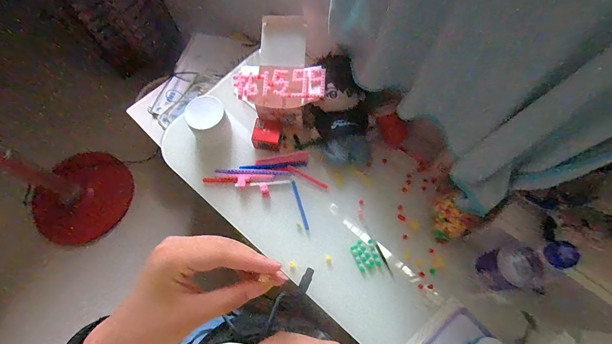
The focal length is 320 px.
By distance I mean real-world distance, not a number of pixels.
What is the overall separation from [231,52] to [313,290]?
792 millimetres

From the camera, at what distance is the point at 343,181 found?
632 mm

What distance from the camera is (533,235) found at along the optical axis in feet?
1.57

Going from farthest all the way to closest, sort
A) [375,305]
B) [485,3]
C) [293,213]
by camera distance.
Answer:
1. [293,213]
2. [375,305]
3. [485,3]

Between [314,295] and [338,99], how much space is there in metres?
0.37

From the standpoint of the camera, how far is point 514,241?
0.50 metres

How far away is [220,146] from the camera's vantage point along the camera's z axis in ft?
2.15

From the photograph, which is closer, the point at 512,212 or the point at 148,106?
the point at 512,212

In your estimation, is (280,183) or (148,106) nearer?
(280,183)

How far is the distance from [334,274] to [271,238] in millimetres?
135

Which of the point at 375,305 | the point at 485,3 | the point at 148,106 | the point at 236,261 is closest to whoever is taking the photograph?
the point at 236,261

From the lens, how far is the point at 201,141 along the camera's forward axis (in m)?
0.64

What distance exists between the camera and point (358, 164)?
24.98 inches

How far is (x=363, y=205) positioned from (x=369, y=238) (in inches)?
2.55

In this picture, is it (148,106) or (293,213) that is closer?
(293,213)

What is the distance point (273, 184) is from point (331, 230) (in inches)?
5.76

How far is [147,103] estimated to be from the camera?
91.2 centimetres

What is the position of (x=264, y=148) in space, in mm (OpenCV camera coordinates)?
(-87, -48, 658)

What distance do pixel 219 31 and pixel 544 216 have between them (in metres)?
0.97

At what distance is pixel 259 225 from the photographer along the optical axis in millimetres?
617

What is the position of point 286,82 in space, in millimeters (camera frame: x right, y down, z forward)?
(-38, -171, 604)

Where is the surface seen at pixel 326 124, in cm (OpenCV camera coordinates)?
(4.1, -9.4, 63.5)

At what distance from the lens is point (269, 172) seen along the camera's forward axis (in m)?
0.64
